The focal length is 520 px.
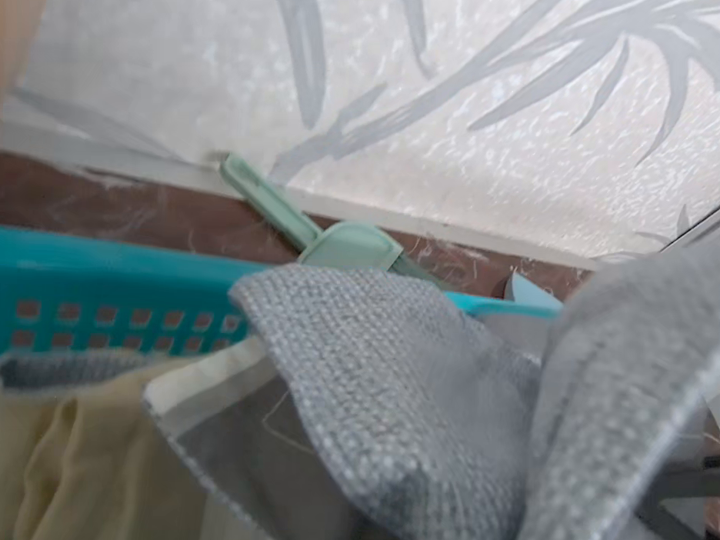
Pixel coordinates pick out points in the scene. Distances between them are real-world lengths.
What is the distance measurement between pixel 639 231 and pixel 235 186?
21.51 inches

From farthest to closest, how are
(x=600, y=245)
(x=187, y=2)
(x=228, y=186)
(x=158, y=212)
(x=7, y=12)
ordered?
(x=600, y=245) > (x=228, y=186) > (x=158, y=212) > (x=187, y=2) > (x=7, y=12)

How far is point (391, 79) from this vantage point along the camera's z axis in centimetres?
38.8

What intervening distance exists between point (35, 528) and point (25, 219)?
0.687ft

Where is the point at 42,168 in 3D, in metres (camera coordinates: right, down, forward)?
(-0.167, -0.050, 0.329)

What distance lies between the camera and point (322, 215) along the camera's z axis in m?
0.44

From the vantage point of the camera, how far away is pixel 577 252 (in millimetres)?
669

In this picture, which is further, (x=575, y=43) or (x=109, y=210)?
(x=575, y=43)

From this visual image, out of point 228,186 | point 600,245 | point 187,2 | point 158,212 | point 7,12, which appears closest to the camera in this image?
point 7,12

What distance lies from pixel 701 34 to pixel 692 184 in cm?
24.7

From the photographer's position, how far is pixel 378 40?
0.36m

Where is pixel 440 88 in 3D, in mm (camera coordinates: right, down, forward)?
(65, -131, 404)

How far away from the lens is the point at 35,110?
349 millimetres

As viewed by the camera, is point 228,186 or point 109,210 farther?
point 228,186

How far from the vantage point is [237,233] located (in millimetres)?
372

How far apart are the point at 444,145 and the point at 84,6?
25.6 centimetres

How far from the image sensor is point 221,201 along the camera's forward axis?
1.250 ft

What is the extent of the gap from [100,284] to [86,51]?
0.19 m

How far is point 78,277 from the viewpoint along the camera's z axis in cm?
19.5

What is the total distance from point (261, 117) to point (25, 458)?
11.25 inches

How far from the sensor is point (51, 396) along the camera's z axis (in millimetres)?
145

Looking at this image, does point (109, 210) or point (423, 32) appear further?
point (423, 32)

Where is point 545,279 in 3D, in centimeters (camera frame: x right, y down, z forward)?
(20.9, 1.0, 55.2)
